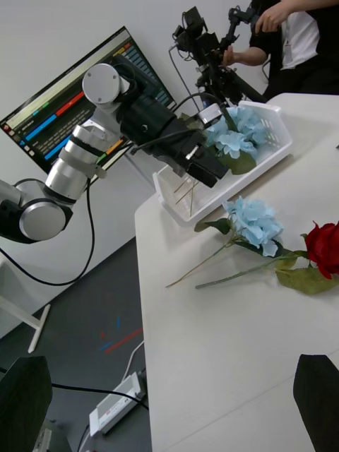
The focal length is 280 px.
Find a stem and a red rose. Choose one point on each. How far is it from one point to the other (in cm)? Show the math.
Stem: pixel (263, 265), depth ≈ 50.4 cm
Red rose: pixel (323, 247), depth ≈ 37.2 cm
Offset in the image plane ≈ 5.6 cm
Depth offset = 50.4 - 37.2 = 13.2 cm
Total distance = sqrt(offset in the image plane^2 + depth offset^2) = sqrt(5.6^2 + 13.2^2) = 14.3 cm
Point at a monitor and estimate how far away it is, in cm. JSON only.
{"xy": [42, 126], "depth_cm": 178.7}
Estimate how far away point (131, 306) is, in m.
2.080
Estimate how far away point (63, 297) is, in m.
2.991
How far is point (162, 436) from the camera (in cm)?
40.5
